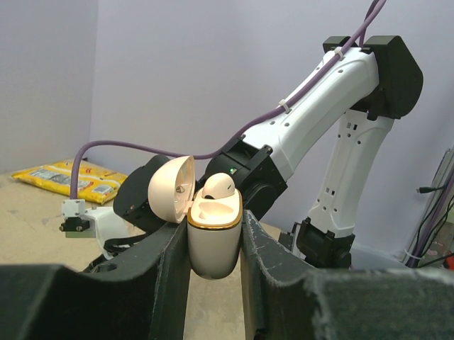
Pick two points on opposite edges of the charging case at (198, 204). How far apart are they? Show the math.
True size ≈ 5.3 cm
Edge pixels: (168, 162), (237, 260)
Size in the image = sqrt((237 - 168)^2 + (260 - 162)^2) = 120 px
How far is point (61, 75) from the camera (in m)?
0.774
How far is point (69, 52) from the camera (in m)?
0.777
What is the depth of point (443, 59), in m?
0.610
